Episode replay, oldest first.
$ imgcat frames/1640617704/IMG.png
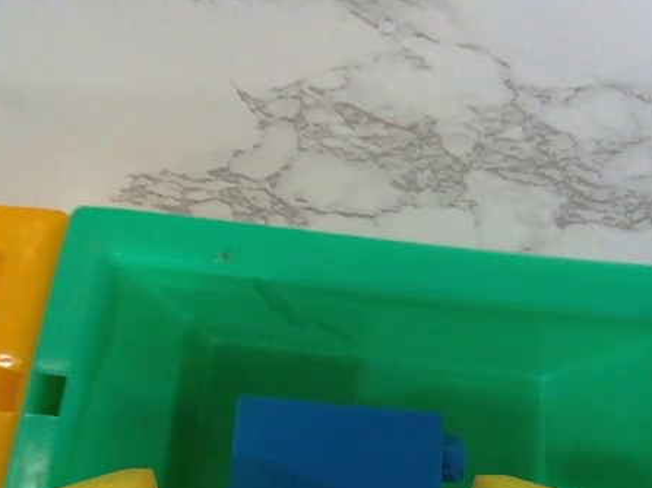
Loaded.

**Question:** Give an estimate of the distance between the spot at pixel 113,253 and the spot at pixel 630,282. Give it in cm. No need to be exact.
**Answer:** 9 cm

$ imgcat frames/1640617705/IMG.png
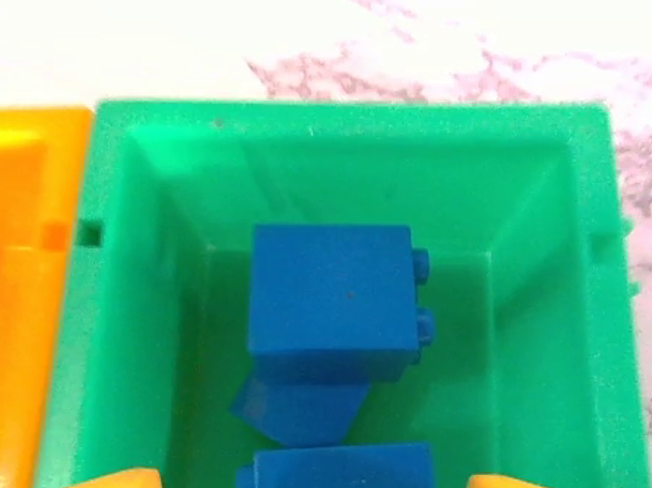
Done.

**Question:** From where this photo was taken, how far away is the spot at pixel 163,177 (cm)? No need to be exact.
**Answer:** 15 cm

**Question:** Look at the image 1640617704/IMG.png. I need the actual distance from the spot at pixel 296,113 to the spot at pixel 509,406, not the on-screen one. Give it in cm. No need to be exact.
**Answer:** 12 cm

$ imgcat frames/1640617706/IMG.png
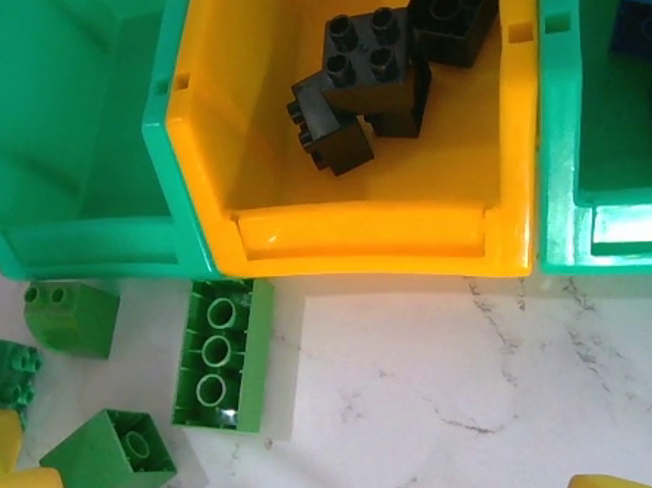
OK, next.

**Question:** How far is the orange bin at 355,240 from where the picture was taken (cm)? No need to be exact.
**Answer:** 21 cm

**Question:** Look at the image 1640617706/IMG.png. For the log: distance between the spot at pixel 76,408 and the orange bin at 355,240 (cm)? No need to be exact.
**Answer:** 17 cm

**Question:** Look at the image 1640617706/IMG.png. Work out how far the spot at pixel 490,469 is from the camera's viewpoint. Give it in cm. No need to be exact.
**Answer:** 20 cm

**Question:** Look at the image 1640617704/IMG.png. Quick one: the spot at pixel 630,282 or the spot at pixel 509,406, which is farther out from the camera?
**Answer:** the spot at pixel 509,406

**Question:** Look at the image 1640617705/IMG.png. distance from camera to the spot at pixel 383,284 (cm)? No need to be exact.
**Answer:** 13 cm

